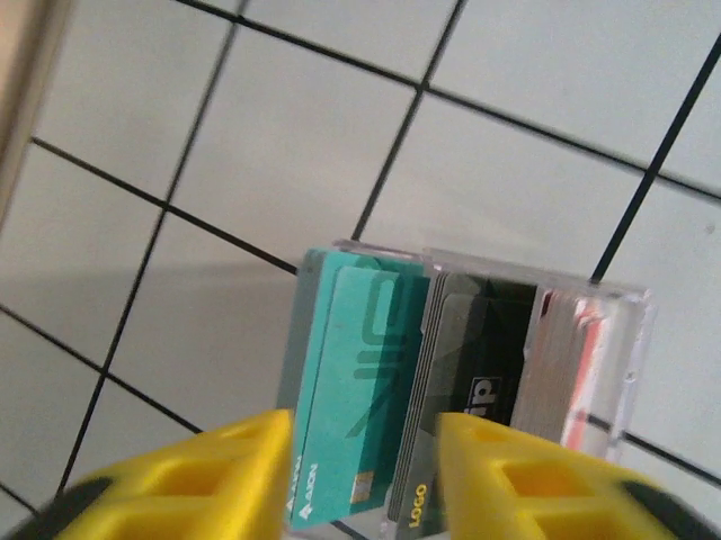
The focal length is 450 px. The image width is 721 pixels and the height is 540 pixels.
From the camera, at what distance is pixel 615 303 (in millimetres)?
180

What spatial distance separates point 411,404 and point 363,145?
119 mm

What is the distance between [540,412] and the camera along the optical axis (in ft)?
0.445

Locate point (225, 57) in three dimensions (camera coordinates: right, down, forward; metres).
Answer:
(-0.066, -0.107, 0.220)

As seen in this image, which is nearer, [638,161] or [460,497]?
[460,497]

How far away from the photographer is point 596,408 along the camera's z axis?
0.184 metres

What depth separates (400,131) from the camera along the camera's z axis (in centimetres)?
20.0

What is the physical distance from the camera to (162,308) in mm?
234

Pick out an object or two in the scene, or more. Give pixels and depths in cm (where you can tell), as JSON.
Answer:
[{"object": "clear box", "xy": [630, 326]}, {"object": "credit cards", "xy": [365, 370], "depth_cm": 14.5}]

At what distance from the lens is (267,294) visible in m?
0.219

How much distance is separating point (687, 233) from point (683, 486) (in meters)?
0.101

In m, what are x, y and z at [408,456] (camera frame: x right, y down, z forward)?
(0.016, 0.060, 0.146)

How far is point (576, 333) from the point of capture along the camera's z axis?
0.133 meters

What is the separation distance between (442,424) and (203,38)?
0.220 meters

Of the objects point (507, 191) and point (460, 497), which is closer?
point (460, 497)

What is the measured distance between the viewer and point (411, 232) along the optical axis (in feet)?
0.657

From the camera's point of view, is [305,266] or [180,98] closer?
[305,266]

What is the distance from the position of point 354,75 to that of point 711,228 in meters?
0.161
